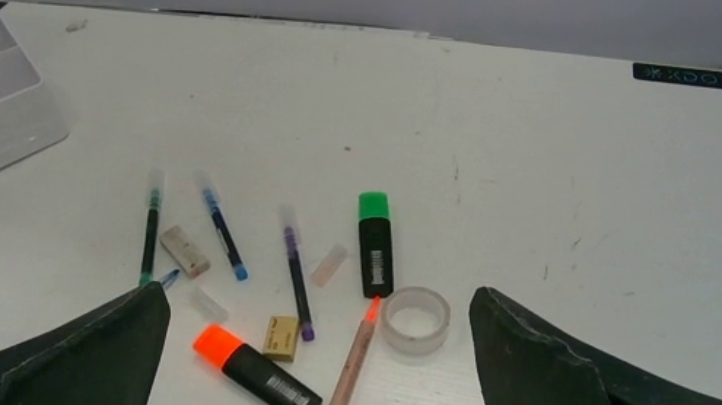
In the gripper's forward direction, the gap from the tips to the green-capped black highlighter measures 22.4 centimeters.
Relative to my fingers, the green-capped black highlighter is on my right.
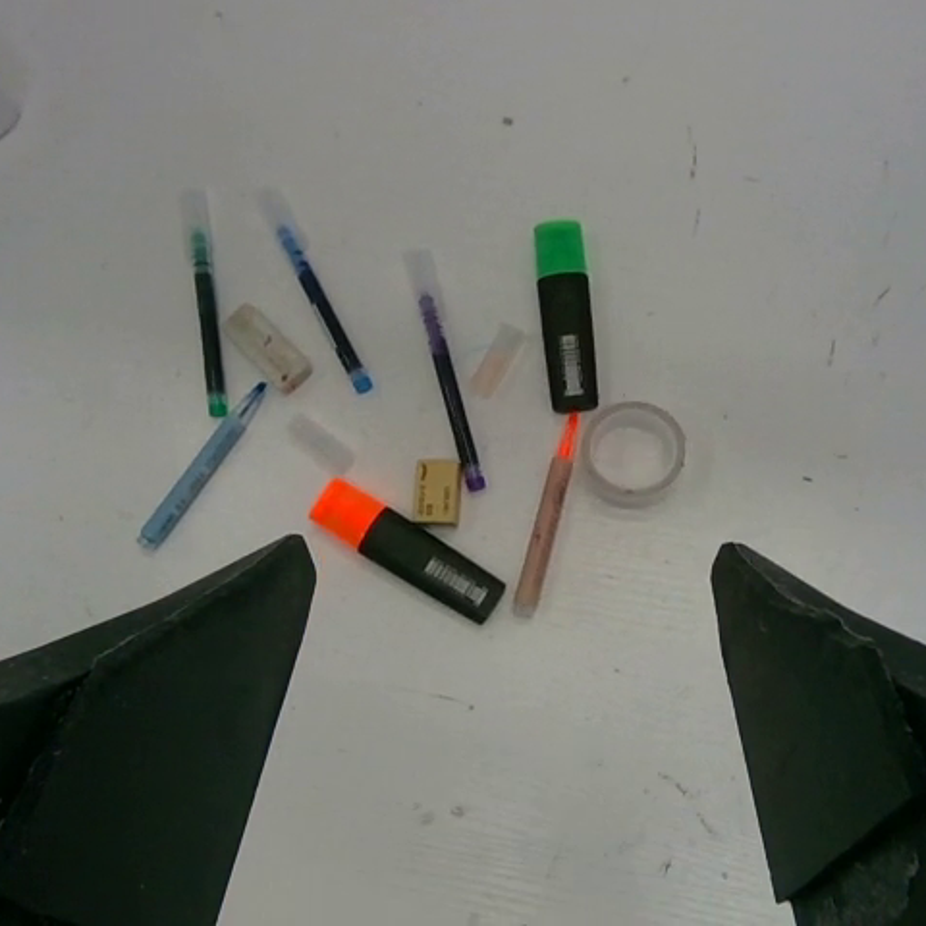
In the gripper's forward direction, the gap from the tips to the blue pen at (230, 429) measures 19.1 centimeters.
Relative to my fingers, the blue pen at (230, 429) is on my left.
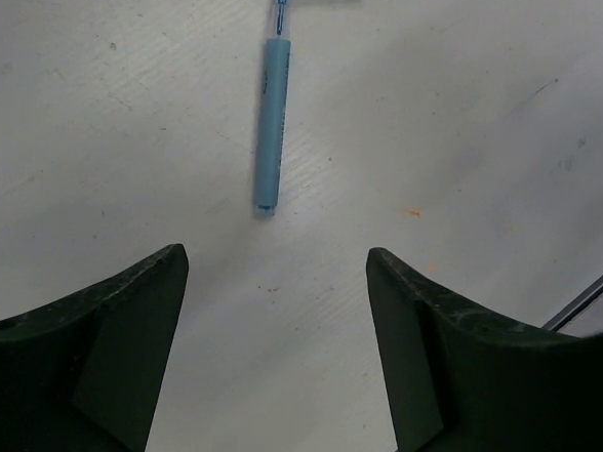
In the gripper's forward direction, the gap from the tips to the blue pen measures 8.9 centimeters.
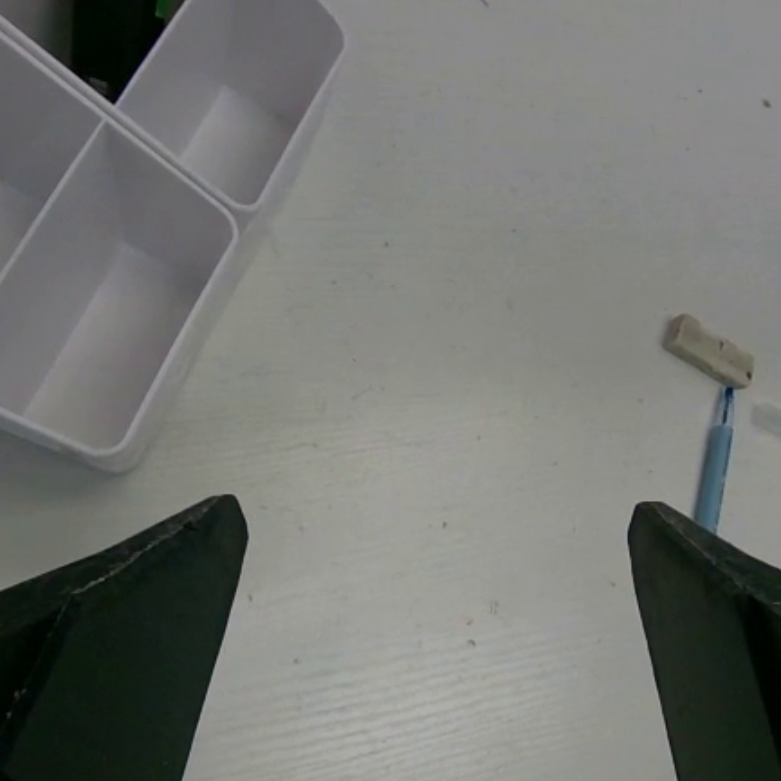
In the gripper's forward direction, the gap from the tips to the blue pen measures 15.0 centimeters.
